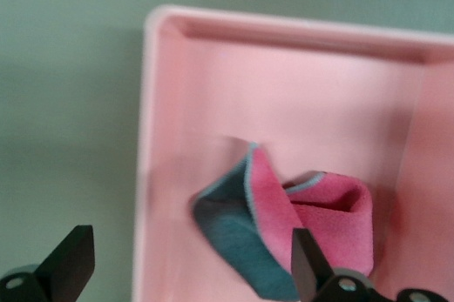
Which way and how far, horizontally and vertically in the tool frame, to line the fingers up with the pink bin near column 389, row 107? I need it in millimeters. right: 172 mm; up: 47 mm
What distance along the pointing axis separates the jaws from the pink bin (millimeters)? 155 mm
